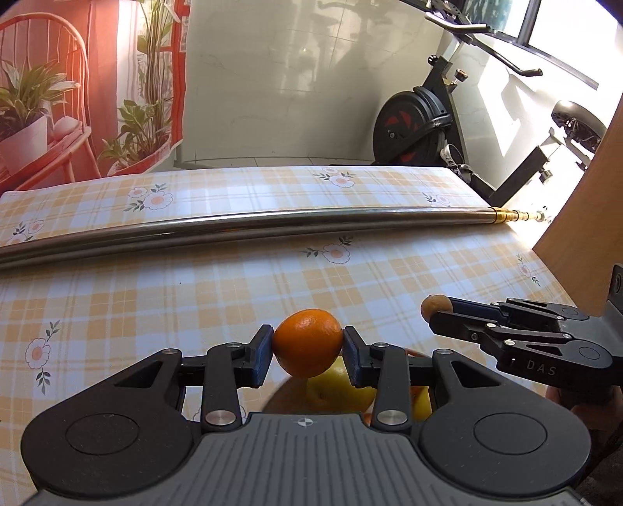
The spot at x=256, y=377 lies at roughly 0.10 m from the camera.
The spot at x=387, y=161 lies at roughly 1.28 m from the camera.
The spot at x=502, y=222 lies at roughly 0.45 m from the camera.
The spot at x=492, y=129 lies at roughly 0.99 m from the camera.
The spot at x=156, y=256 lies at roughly 0.26 m from the camera.
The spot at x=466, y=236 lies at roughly 0.39 m from the camera.
